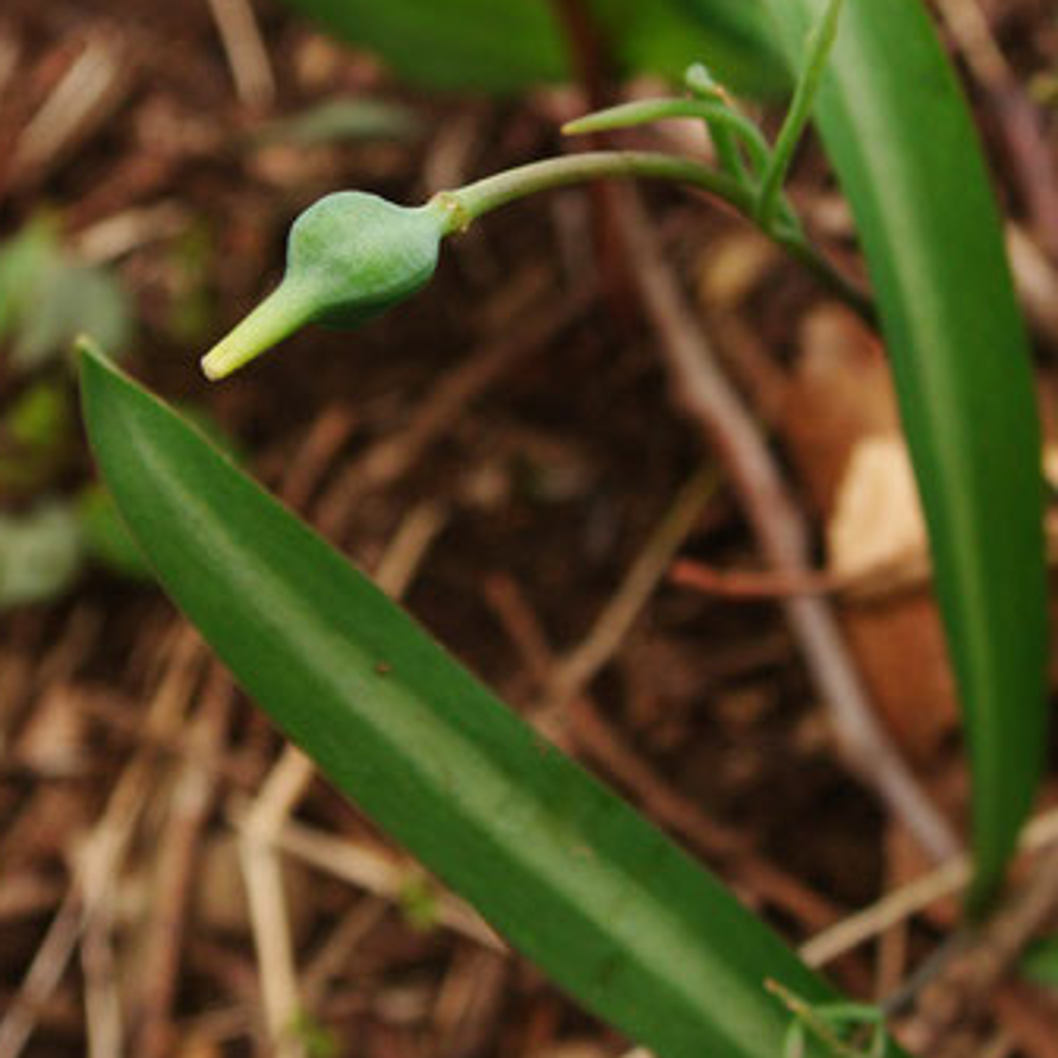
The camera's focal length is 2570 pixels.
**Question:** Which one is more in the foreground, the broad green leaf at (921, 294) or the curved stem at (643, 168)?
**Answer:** curved stem

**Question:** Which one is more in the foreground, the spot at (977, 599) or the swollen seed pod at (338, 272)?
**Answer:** swollen seed pod at (338, 272)

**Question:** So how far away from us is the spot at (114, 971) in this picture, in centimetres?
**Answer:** 38.6

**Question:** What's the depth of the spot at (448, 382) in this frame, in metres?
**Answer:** 0.428

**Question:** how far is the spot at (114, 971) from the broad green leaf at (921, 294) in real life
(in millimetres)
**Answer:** 173

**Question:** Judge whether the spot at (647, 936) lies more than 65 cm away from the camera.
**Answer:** no

